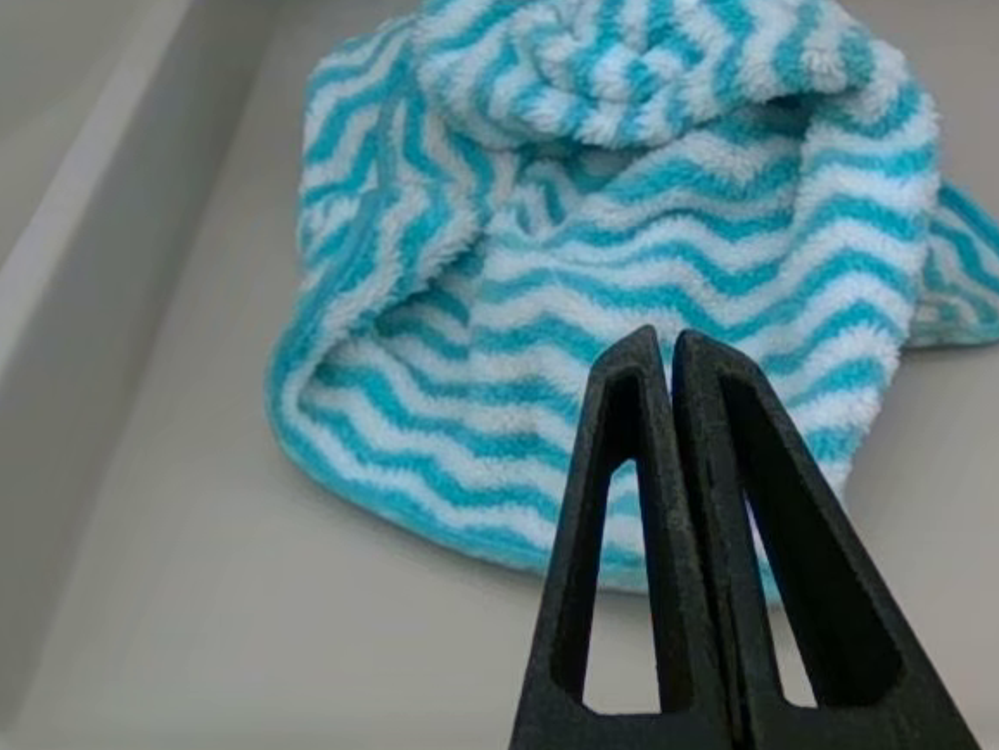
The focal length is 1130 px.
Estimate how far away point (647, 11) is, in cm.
31.8
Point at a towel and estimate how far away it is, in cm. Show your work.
Location: (628, 201)
Edge pixels: (335, 493), (861, 24)
Size in the image = √((861 − 335)² + (493 − 24)²) = 705 px
Actual size ≈ 19.1 cm
Depth = focal length × actual size ÷ size in the image = 1130 × 19.1 ÷ 705 = 30.6 cm
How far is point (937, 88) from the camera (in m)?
0.433
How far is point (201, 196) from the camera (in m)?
0.391
